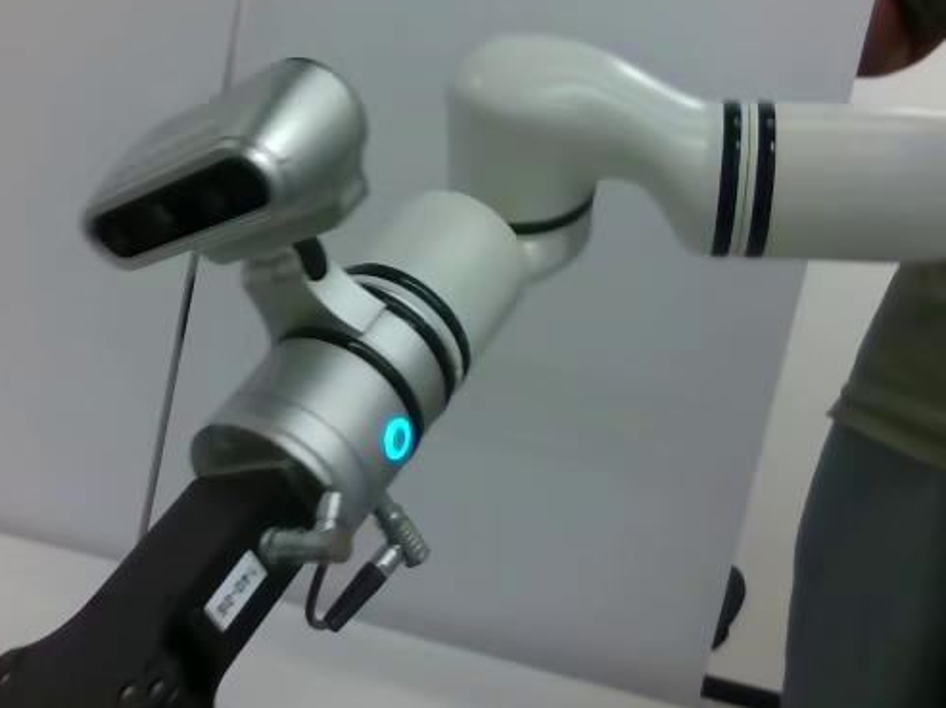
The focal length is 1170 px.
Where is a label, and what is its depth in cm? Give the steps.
Position in the image: (248, 572)
Endpoints: (212, 621), (259, 559)
Apparent size = sqrt((259 - 212)^2 + (621 - 559)^2) = 78 px
Actual size: about 2.5 cm
Depth = focal length * actual size / apparent size = 1170 * 2.5 / 78 = 37.5 cm
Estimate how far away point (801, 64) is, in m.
0.72
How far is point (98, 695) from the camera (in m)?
0.33
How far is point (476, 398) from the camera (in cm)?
77.0
